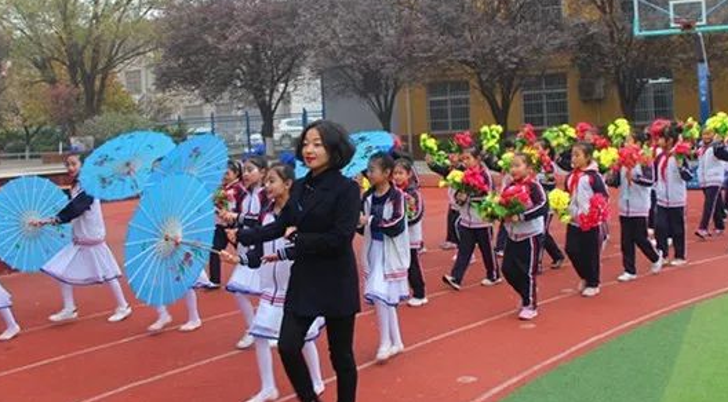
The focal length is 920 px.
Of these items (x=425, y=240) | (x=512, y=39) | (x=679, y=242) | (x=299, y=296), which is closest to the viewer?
(x=299, y=296)

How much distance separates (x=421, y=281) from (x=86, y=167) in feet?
11.8

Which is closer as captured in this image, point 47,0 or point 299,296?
point 299,296

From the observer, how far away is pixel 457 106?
33116 mm

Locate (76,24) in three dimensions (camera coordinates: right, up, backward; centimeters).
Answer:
(-1086, 669, -3478)

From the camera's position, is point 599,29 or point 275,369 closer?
point 275,369

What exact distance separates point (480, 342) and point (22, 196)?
444cm

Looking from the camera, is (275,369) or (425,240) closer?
(275,369)

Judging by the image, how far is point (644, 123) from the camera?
1215 inches

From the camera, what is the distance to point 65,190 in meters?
10.5

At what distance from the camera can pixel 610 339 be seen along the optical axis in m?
7.76

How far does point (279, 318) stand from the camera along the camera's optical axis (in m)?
6.01

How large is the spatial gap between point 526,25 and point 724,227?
12.9m

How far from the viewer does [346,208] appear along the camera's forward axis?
512 centimetres

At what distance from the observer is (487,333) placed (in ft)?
26.7

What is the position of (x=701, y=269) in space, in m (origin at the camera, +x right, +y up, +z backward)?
(4.04, -0.82, -11.09)

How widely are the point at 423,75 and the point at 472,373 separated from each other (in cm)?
2148

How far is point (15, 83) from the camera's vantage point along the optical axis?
4120 centimetres

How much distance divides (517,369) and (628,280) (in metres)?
4.10

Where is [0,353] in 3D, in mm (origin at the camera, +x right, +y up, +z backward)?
(-3182, -1334, -8082)

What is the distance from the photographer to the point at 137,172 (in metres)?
8.02

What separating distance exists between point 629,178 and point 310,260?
6.32m

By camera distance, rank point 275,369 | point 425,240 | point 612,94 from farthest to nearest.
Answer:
point 612,94
point 425,240
point 275,369
